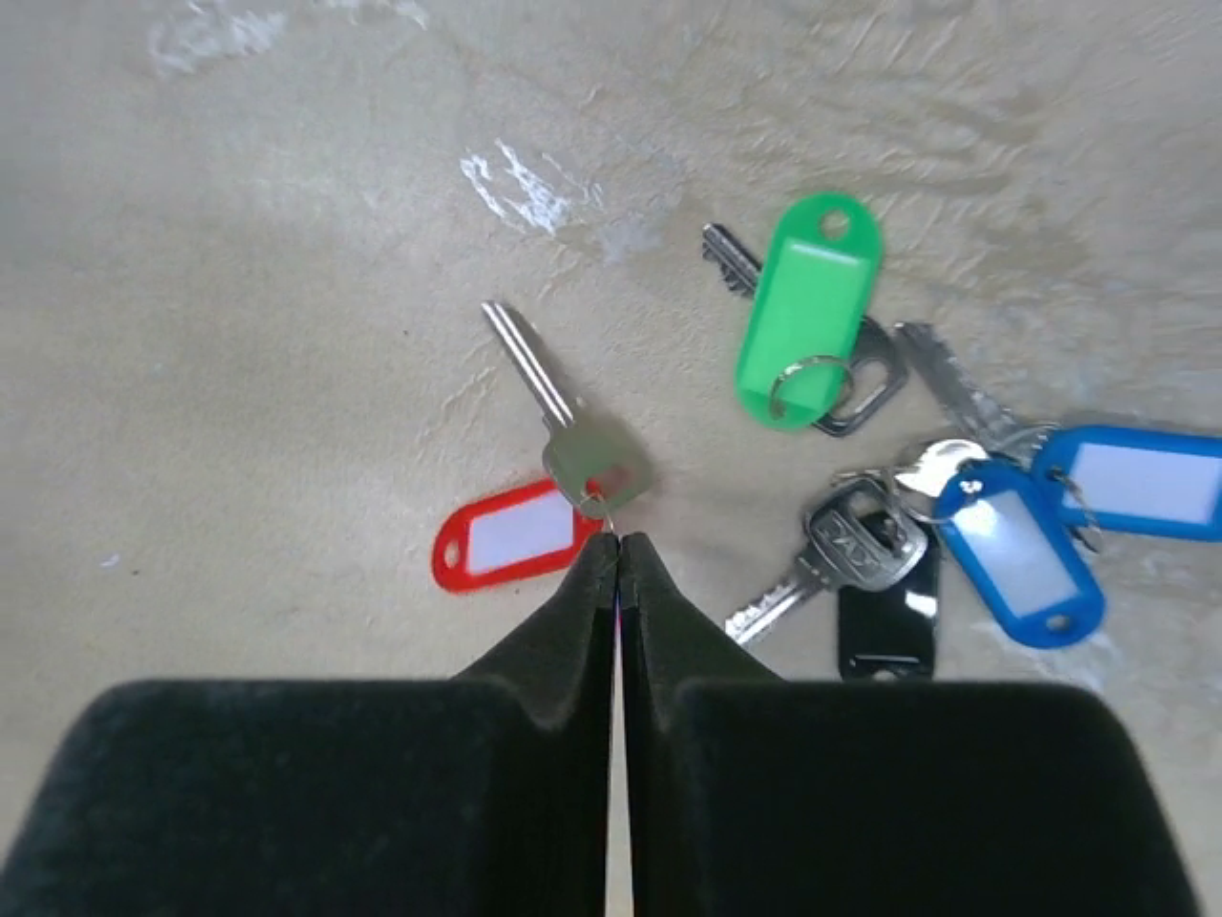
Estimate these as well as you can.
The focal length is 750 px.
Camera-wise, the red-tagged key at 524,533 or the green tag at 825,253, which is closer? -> The green tag
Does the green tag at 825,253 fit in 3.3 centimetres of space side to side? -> Yes
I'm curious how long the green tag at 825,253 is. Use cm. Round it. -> 5 centimetres
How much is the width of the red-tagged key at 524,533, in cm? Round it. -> 2 centimetres
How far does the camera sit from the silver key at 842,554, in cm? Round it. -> 17 centimetres
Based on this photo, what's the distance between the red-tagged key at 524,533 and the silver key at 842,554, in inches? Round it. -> 3 inches
